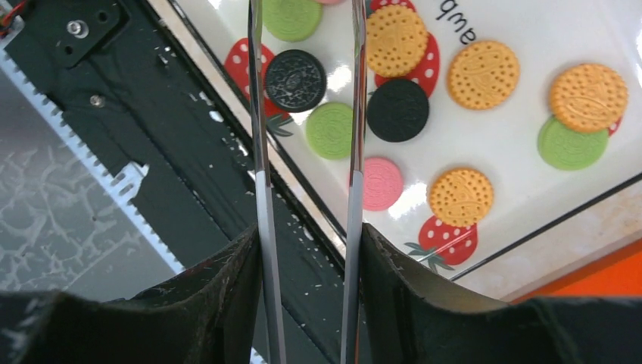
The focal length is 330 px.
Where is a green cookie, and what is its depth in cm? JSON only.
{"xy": [571, 149], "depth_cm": 24.1}
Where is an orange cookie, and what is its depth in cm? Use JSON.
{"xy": [589, 92], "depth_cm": 22.3}
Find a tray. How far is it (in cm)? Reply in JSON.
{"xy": [565, 34], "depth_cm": 22.9}
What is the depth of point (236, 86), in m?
0.25
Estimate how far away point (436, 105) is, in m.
0.25
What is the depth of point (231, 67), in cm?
24.9
